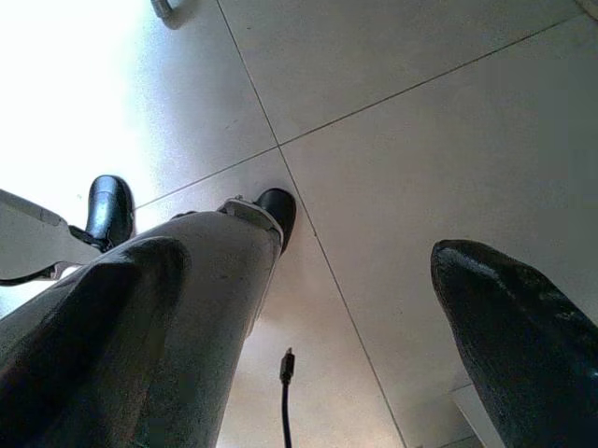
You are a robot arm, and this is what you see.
The distance between the camera and the surface at (423,96) comes out to 0.58 meters.
In the real scene, the surface at (35,104) and the surface at (124,35) are separated by 0.18 meters, point to point.
The depth of the surface at (323,194) is 0.61 meters.
Judging by eye, the surface at (124,35) is 0.59 meters from the camera.
The surface at (173,63) appears at a camera distance of 0.59 meters.
